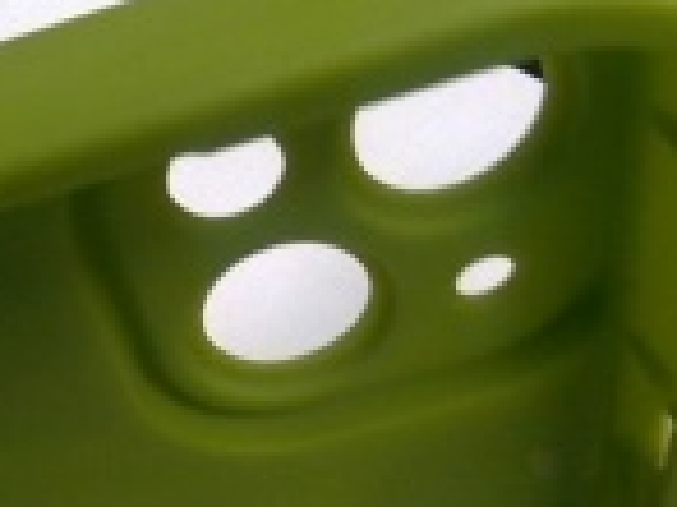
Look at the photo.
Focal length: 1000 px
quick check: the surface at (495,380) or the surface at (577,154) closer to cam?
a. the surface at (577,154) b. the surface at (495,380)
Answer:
a
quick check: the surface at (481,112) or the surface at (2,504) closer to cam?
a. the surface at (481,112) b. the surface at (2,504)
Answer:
b
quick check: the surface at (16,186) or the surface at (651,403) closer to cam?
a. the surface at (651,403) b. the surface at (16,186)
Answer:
b
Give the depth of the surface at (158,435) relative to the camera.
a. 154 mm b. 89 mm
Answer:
b
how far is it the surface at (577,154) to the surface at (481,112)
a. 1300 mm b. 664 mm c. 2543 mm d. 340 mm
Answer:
d
